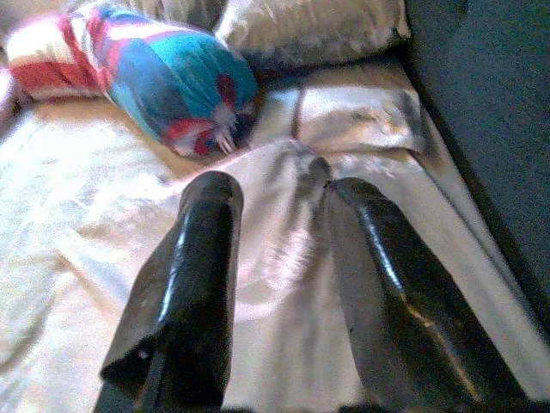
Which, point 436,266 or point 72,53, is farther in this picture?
point 72,53

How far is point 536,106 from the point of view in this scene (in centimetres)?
30.7

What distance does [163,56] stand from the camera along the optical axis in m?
0.539

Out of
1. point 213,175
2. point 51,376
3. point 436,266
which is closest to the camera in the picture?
point 436,266

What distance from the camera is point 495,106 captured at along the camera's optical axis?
37.2cm

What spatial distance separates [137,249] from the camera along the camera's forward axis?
38.8cm

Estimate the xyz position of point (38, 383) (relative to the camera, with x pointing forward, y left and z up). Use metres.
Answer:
(0.313, 0.215, -0.163)

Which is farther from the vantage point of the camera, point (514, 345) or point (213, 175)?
point (514, 345)

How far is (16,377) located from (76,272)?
6.82 inches

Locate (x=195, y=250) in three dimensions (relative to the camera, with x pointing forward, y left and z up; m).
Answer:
(0.063, 0.014, -0.008)

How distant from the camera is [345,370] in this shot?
239 millimetres

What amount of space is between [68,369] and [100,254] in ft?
0.415

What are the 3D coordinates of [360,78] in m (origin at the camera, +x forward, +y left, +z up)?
(0.667, -0.168, 0.245)

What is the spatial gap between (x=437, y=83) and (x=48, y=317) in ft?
1.997

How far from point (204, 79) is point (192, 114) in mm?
58

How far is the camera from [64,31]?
31.26 inches

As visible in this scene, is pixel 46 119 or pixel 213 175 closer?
pixel 213 175

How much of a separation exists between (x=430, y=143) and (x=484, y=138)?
0.434 ft

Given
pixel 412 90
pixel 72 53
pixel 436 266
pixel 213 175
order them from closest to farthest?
pixel 436 266
pixel 213 175
pixel 412 90
pixel 72 53

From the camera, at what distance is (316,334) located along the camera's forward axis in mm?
260

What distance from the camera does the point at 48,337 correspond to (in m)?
0.352

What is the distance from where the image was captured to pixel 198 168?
614 millimetres

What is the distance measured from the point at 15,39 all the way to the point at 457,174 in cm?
107.2
